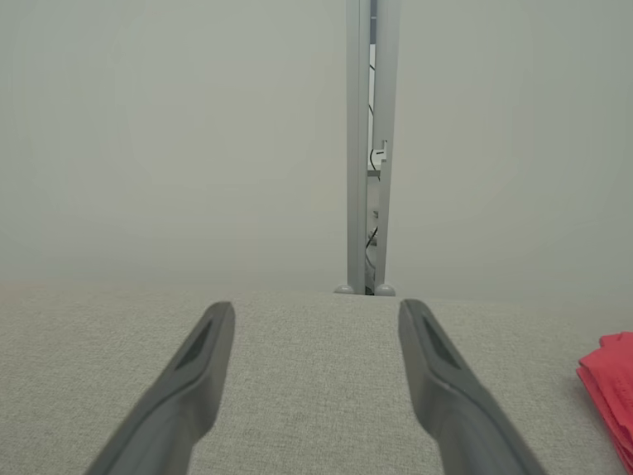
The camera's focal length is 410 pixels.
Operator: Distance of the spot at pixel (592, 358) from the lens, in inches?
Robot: approximately 11.5 in
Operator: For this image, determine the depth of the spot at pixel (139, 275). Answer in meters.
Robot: approximately 0.828 m
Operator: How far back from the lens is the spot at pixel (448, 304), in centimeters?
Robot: approximately 44.7 cm
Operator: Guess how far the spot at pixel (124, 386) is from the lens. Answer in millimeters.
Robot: approximately 313 mm
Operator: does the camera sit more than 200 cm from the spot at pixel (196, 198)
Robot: no
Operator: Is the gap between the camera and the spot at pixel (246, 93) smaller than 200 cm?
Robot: yes
